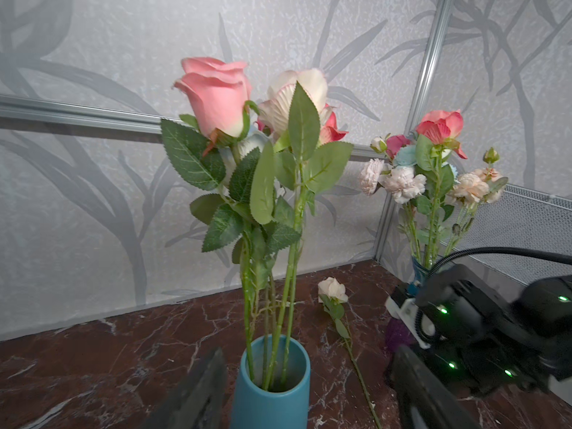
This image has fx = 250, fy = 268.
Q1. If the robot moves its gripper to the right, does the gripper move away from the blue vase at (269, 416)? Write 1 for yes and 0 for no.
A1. 1

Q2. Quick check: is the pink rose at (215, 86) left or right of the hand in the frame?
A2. Left

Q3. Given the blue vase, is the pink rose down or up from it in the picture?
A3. Up

